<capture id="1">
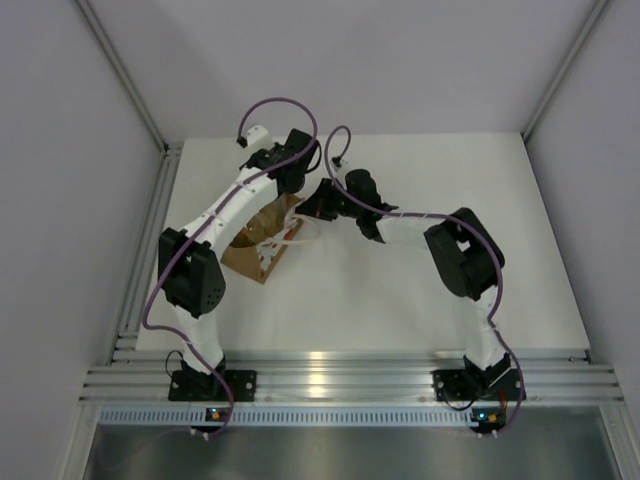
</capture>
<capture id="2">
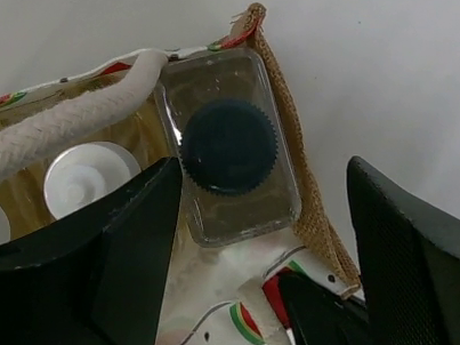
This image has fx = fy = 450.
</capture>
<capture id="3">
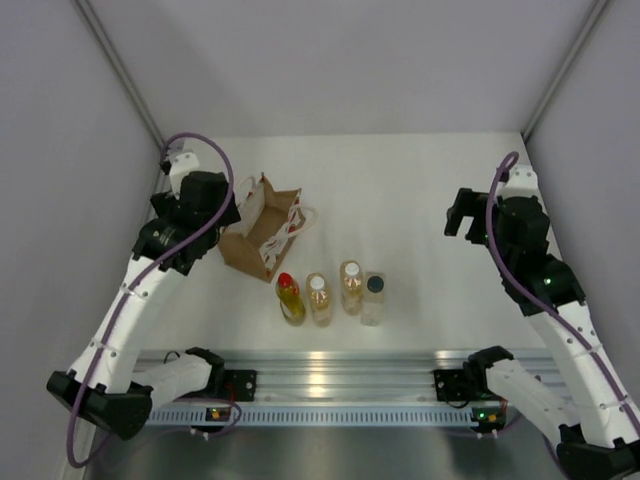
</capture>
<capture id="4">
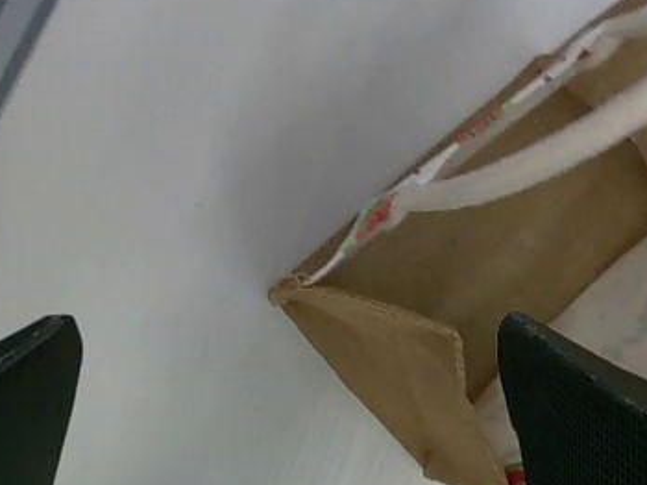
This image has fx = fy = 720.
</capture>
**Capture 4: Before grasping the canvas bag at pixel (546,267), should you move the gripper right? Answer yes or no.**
Yes

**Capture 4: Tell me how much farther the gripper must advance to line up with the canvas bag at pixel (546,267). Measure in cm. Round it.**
Depth-wise, along the approach, the canvas bag at pixel (546,267) lies in front of the fingers by 17cm.

